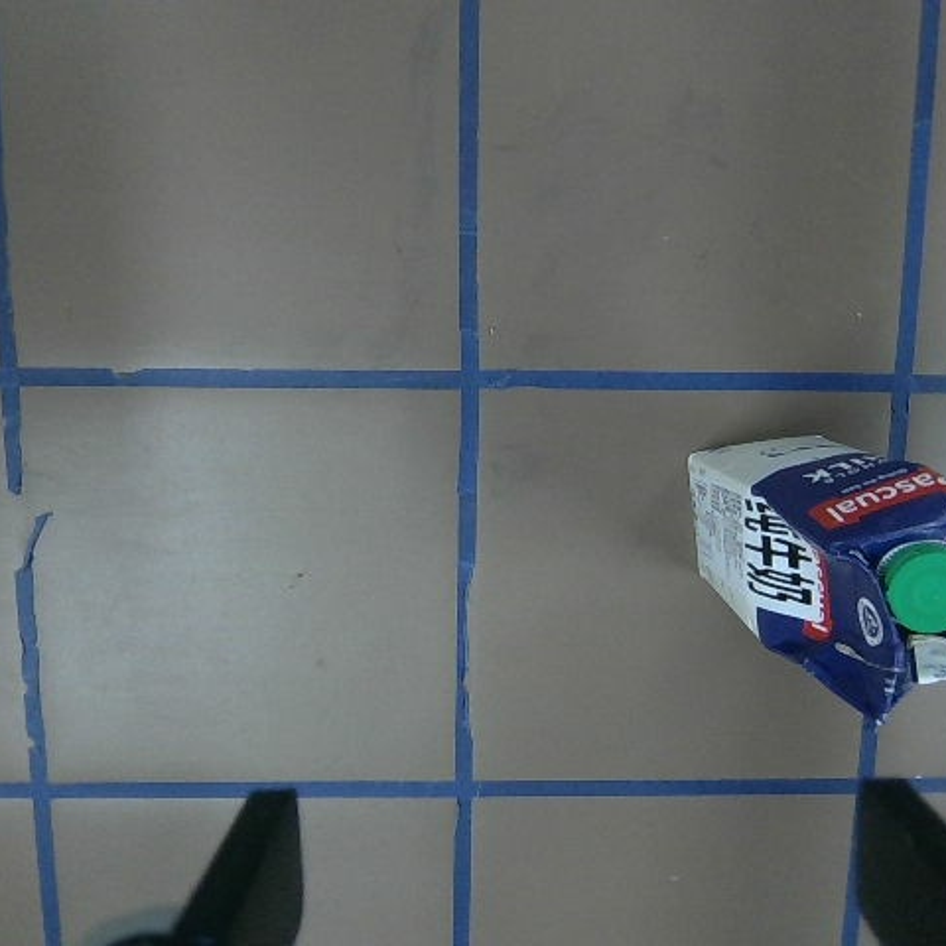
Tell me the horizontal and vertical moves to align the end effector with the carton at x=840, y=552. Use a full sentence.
The in-plane displacement between the gripper axis and the carton at x=840, y=552 amounts to 107 millimeters right and 11 millimeters up.

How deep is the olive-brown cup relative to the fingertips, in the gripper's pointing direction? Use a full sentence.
I don't see any olive-brown cup in this image.

